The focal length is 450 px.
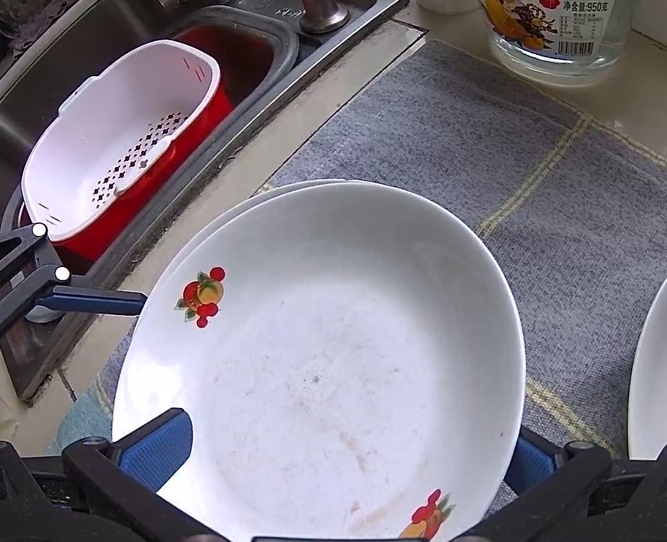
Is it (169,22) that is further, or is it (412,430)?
(169,22)

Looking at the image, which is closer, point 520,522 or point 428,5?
point 520,522

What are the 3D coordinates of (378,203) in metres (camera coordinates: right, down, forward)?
(0.016, -0.024, 0.159)

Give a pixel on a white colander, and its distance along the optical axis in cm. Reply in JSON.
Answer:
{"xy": [124, 130], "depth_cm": 44.1}

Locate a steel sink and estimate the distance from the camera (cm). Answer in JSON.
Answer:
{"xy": [111, 38], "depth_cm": 65.5}

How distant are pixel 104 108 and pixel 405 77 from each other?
1.056ft

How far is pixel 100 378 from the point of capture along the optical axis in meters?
0.246

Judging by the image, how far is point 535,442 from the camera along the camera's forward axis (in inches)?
3.92

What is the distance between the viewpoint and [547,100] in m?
0.241

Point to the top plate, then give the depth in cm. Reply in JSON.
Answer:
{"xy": [319, 361], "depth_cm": 16.9}

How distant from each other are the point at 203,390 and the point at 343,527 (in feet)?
0.258

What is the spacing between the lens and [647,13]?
231 millimetres

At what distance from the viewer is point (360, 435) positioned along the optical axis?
0.498 feet

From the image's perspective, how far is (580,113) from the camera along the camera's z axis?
0.755ft

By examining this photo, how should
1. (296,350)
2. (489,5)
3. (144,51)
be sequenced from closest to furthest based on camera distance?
(296,350) → (489,5) → (144,51)

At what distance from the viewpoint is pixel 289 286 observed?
17.9 cm

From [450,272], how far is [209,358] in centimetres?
10.3

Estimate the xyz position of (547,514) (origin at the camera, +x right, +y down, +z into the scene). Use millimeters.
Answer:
(35, 38, 59)

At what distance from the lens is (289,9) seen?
14.73 inches

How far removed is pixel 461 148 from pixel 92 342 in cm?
26.0
